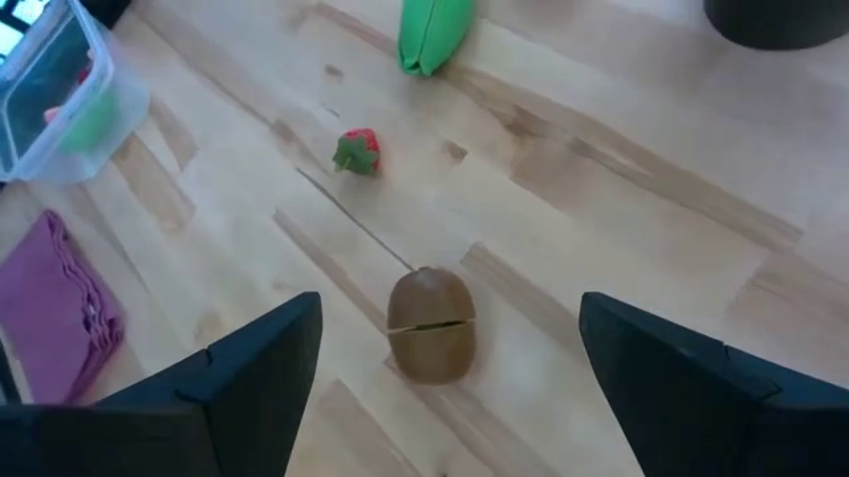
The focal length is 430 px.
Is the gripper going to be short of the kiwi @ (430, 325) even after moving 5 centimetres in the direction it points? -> yes
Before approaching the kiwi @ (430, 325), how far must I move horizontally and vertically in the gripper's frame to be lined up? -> 0.7 centimetres left, 6.9 centimetres down
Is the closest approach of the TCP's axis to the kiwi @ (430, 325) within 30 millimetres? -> no
